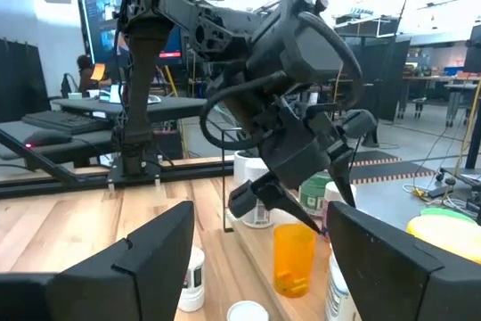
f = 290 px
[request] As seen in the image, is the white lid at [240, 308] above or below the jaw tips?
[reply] Below.
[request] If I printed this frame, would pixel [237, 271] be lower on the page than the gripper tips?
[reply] Yes.
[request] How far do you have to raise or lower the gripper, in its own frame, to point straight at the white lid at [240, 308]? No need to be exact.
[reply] 22cm down.
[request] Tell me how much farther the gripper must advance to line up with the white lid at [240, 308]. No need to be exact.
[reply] Roughly 16cm.
